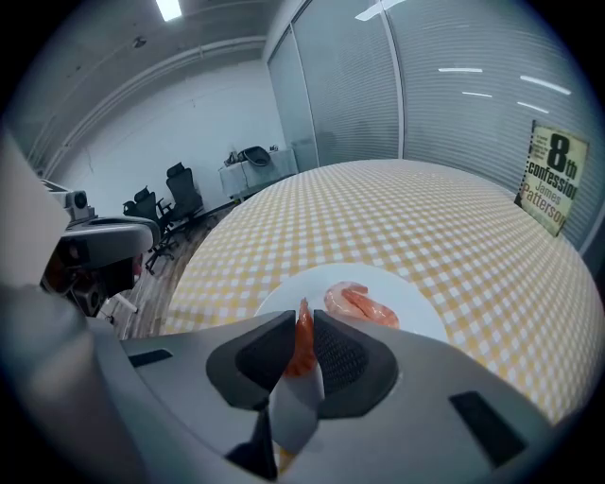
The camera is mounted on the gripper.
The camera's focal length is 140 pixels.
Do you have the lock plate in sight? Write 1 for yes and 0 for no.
0

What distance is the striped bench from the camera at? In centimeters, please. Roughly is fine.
I'd need a view that shows the striped bench, and this one doesn't.

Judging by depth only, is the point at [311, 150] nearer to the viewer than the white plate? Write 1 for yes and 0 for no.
0

